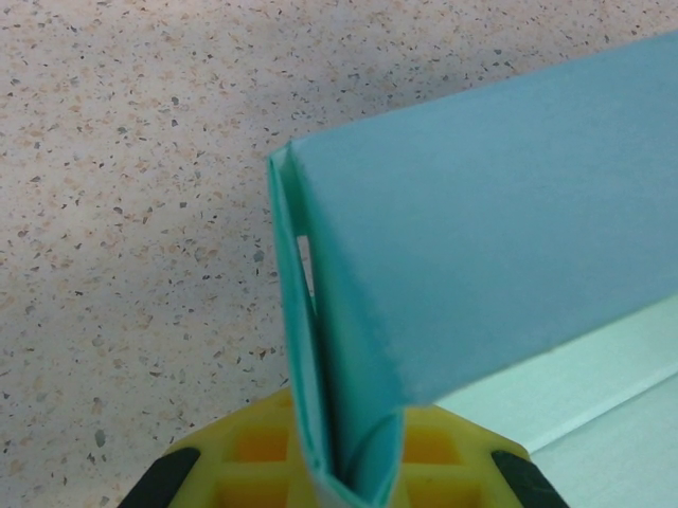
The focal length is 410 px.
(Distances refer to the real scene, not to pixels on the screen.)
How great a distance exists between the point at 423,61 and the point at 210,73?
0.108 m

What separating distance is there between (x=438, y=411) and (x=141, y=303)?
126 millimetres

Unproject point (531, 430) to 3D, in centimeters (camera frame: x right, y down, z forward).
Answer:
(7.1, 6.6, 15.2)

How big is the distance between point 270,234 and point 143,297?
55 mm

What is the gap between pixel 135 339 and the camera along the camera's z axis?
0.154 meters

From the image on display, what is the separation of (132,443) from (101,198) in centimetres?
9.7

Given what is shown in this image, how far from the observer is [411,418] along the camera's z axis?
7.1cm

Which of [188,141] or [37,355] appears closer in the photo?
[37,355]

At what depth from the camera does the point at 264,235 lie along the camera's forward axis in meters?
0.173

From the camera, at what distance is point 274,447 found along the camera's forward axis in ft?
0.233

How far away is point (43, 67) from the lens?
0.184 m

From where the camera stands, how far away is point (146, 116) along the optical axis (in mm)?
183

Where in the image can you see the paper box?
[477,243]

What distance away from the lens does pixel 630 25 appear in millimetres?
243

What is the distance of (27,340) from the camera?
0.149m

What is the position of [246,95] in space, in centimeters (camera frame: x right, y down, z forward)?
(-4.4, -7.4, 19.3)

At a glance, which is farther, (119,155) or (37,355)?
(119,155)
